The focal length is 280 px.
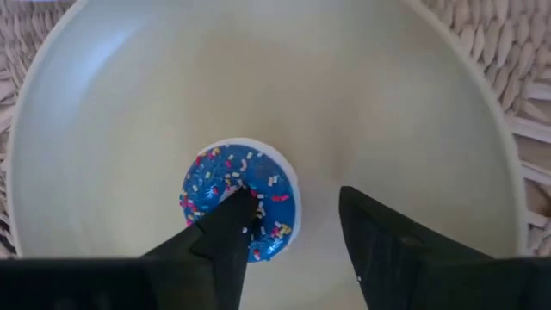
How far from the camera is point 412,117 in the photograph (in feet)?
0.361

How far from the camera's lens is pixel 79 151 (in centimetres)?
14.1

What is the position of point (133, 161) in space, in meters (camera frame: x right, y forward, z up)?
(-0.069, 0.133, -0.003)

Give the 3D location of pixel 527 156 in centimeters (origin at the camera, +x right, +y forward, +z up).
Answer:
(9.4, 10.4, -0.1)

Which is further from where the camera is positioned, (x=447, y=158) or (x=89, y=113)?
(x=89, y=113)

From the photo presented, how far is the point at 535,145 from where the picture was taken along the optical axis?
0.337 feet

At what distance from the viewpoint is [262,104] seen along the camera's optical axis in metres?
0.117

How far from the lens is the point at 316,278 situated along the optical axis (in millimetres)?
121

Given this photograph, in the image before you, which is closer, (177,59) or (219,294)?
(219,294)

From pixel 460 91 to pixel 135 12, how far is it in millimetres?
138

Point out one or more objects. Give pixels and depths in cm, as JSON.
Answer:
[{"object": "pale-green plate", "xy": [387, 103], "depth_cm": 11.1}, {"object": "blue-iced donut", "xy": [207, 184], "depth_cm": 10.8}]

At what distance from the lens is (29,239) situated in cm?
13.9

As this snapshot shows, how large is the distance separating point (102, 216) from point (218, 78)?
3.73 inches

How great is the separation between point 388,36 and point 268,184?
0.242ft

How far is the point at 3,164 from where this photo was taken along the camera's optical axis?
0.160m

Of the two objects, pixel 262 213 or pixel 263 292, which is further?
pixel 263 292

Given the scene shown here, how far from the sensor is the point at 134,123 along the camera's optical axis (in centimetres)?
13.1
